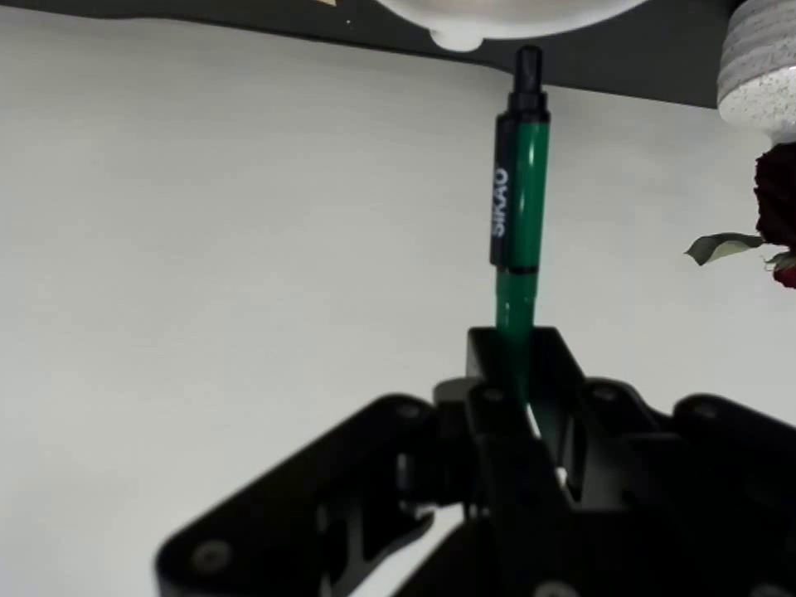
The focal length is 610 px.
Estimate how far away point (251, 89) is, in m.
0.464
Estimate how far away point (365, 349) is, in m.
0.506
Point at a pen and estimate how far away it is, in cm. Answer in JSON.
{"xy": [520, 208], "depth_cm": 14.5}
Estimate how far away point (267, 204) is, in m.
0.477
